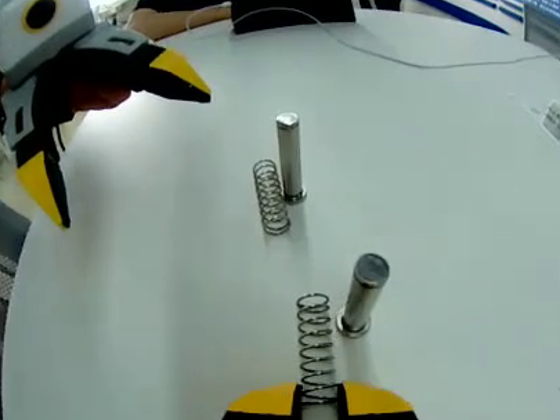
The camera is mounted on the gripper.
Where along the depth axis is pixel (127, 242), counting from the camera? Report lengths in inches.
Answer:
6.9
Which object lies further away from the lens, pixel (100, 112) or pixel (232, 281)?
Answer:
pixel (100, 112)
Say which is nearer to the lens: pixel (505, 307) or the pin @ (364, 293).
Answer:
pin @ (364, 293)
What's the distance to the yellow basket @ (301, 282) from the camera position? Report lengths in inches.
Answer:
can't see any yellow basket
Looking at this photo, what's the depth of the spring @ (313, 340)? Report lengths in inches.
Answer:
5.0
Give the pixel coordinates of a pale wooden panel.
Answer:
not found
